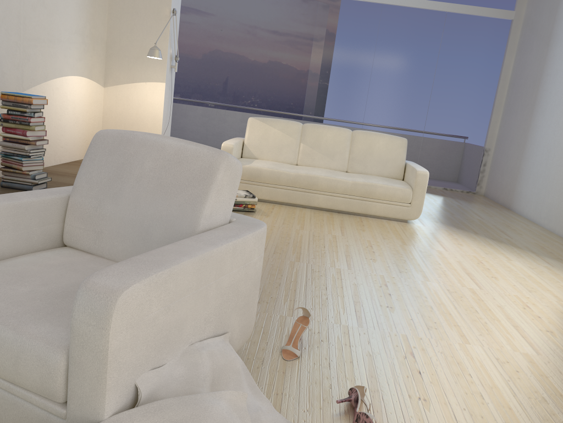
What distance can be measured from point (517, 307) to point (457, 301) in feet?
1.31

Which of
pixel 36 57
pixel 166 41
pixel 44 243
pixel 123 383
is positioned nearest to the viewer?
pixel 123 383

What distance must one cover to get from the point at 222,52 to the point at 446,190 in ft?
24.1

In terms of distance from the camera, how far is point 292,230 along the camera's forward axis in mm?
4164

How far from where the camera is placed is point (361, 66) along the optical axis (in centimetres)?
781

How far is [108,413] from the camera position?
3.92 ft

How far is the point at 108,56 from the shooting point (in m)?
5.51

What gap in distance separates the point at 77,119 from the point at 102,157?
3.56 metres

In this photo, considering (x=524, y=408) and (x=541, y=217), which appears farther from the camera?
(x=541, y=217)

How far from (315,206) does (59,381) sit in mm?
4022

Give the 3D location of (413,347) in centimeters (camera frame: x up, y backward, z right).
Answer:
(-64, -231, 62)

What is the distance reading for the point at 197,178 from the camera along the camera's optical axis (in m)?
1.74

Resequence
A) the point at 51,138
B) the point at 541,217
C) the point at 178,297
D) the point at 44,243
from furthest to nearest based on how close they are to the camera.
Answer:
the point at 541,217 → the point at 51,138 → the point at 44,243 → the point at 178,297

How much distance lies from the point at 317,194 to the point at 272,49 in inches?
374

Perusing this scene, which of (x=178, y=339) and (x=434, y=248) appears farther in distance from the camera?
(x=434, y=248)

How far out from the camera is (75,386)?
1210mm

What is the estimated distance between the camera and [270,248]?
357 centimetres

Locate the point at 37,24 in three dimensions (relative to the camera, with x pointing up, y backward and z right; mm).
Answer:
(1589, -4151, -2076)

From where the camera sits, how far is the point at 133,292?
119 centimetres

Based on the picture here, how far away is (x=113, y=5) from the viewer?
5396 mm

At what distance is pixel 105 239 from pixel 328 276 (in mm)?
1653

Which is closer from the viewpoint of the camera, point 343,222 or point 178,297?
point 178,297

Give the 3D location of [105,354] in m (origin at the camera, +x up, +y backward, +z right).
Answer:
(-0.34, -1.15, -0.42)
